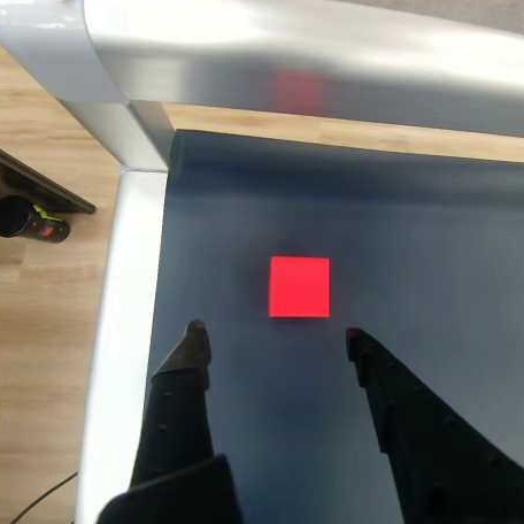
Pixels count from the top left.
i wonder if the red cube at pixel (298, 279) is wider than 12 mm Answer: Yes.
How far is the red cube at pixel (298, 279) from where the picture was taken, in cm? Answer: Maybe 14.3 cm.
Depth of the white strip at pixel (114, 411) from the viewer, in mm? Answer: The depth is 150 mm.
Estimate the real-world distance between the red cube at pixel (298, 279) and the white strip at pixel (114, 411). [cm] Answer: Roughly 12.0 cm in a straight line.
